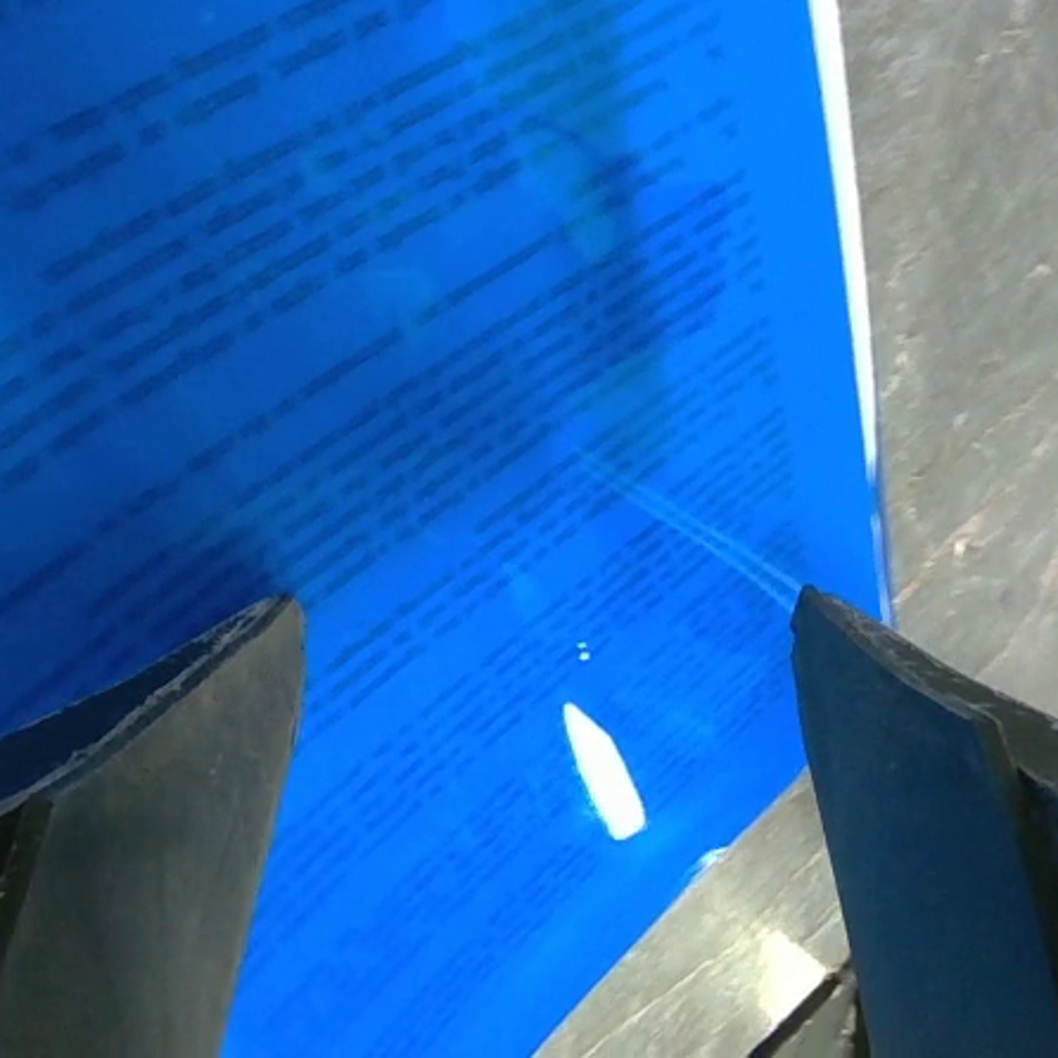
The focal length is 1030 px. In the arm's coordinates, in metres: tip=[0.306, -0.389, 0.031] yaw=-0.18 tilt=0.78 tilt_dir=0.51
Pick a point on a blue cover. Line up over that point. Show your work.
Blue cover: at (157, 269)
Where the gripper would land: (447, 555)
Gap right in the image ≈ -0.041 m
Gap up in the image ≈ 0.052 m
Image right, in the arm's axes = (cos(yaw), sin(yaw)) = (cos(-0.18), sin(-0.18)) = (0.984, -0.179)
Image up, in the arm's axes = (-sin(yaw), cos(yaw)) = (0.179, 0.984)
Move = gap right · image right + gap up · image up = -0.041 · (0.984, -0.179) + 0.052 · (0.179, 0.984) = (-0.031, 0.059) m
Goal = tip + move = (0.306, -0.389) + (-0.031, 0.059) = (0.275, -0.330) m
Length of the move = √((-0.031)² + 0.059²) = 0.067 m
Lined up before moving (within 0.02 m)? 0.067 ≥ 0.02, so no
